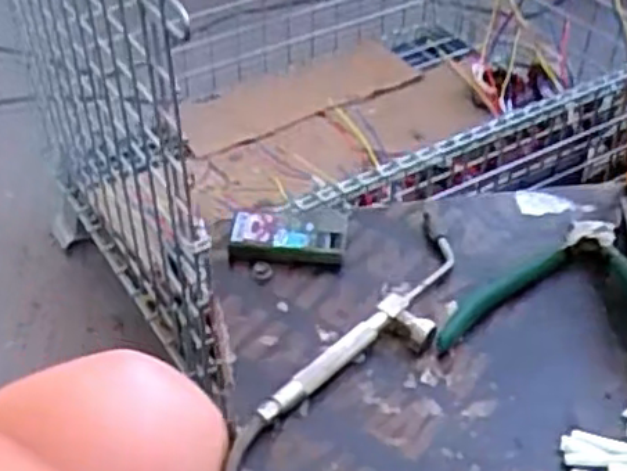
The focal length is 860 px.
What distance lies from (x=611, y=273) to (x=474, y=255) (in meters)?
0.076

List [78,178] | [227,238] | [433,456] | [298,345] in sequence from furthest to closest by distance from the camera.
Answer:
[78,178]
[227,238]
[298,345]
[433,456]

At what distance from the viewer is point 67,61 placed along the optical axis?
105.7 centimetres

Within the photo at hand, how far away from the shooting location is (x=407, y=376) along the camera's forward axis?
442mm

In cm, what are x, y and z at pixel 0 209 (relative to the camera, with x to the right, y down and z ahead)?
(-52.9, -4.3, 144.5)

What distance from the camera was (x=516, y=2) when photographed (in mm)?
1460

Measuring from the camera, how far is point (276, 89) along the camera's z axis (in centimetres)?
147.5

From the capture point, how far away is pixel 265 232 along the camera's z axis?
508mm

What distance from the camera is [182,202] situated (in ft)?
2.779

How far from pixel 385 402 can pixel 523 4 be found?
45.30 inches

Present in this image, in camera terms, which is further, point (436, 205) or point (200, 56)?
point (200, 56)

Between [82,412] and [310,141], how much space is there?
0.948 metres

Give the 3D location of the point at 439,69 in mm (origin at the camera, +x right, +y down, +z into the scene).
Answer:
(214, -281, 1473)

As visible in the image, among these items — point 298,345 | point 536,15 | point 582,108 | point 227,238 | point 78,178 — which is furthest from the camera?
point 536,15

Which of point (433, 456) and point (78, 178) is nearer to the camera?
point (433, 456)

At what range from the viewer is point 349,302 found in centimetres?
48.0

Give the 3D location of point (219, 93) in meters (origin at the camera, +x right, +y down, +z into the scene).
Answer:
(-0.160, -0.241, 1.463)

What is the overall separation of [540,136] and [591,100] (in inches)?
3.08

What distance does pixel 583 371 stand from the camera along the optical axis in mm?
444

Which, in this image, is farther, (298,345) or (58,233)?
(58,233)

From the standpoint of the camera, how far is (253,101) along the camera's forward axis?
1.460 m

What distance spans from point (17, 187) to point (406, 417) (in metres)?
1.248

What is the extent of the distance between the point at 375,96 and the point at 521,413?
1088 mm
